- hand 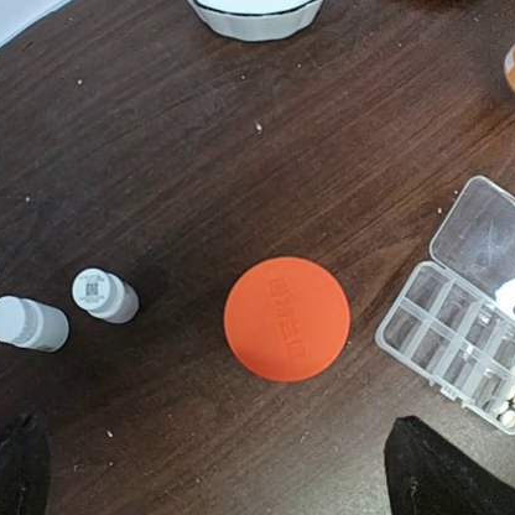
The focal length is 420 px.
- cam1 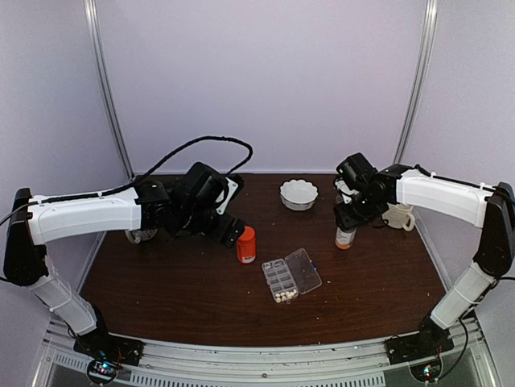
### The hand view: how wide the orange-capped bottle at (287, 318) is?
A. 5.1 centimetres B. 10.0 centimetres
A.

